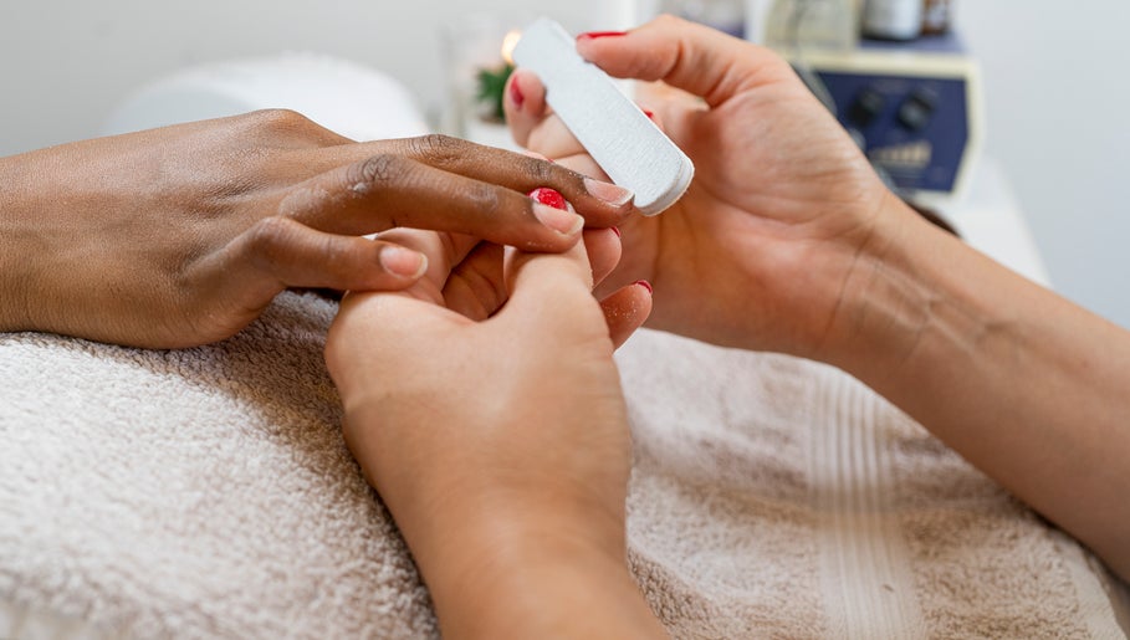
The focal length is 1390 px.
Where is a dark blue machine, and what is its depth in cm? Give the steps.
Location: (909, 109)
Endpoints: (848, 54), (969, 167)
Size in pixels = √((969 − 848)² + (167 − 54)²) = 166 px
Actual size ≈ 10.0 cm
Distance from the camera = focal length × actual size ÷ size in pixels = 1390 × 10.0 ÷ 166 = 83.7 cm
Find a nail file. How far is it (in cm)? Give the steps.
Location: (606, 119)
Endpoints: (526, 30), (675, 199)
Size in pixels = √((675 − 526)² + (199 − 30)²) = 225 px
Actual size ≈ 8.2 cm
Distance from the camera = focal length × actual size ÷ size in pixels = 1390 × 8.2 ÷ 225 = 50.7 cm
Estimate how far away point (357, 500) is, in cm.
41.9
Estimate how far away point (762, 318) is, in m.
0.584
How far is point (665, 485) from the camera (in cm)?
53.6
